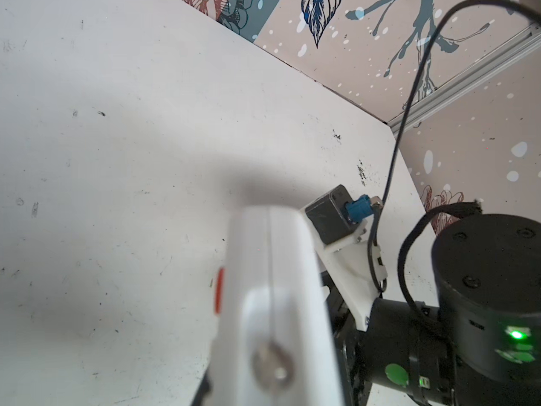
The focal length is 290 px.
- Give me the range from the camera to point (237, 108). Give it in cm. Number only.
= 42.6
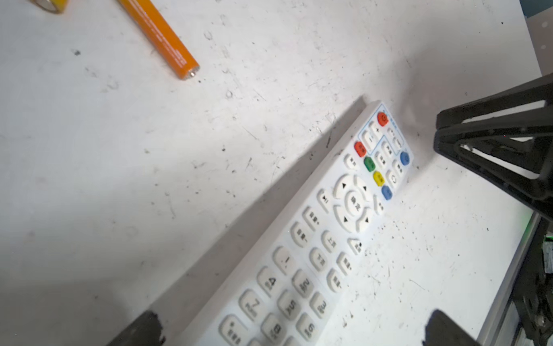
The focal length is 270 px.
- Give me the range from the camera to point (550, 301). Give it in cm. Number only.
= 29.1
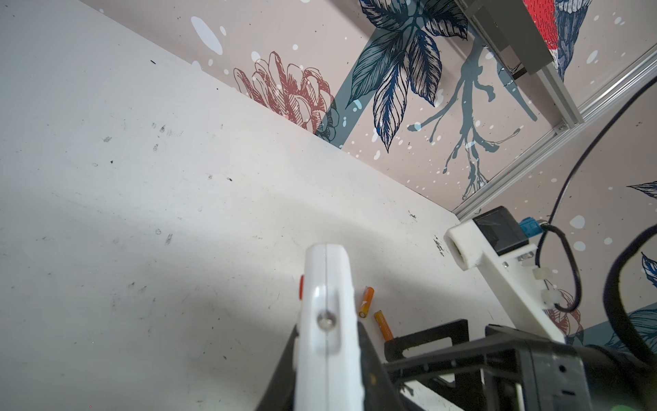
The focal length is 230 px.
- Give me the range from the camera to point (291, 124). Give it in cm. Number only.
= 52.2
